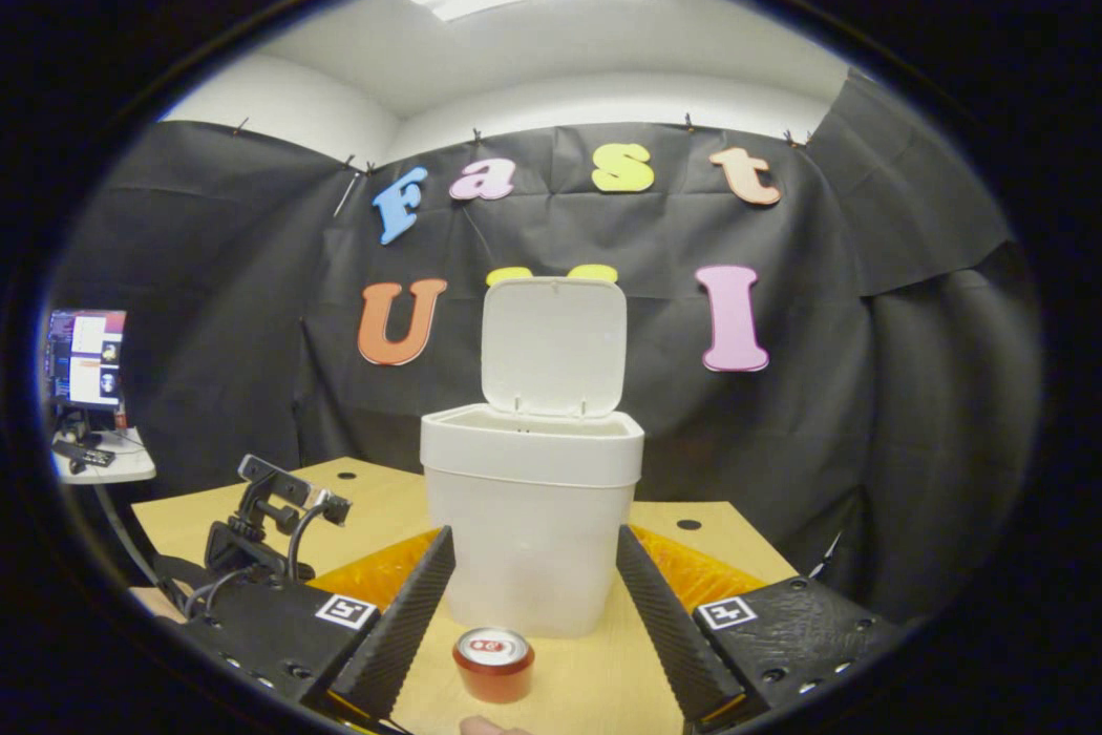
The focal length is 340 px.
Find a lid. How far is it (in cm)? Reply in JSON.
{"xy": [553, 318], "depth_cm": 43.3}
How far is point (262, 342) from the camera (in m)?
0.816
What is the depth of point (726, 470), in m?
0.708
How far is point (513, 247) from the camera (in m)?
0.864
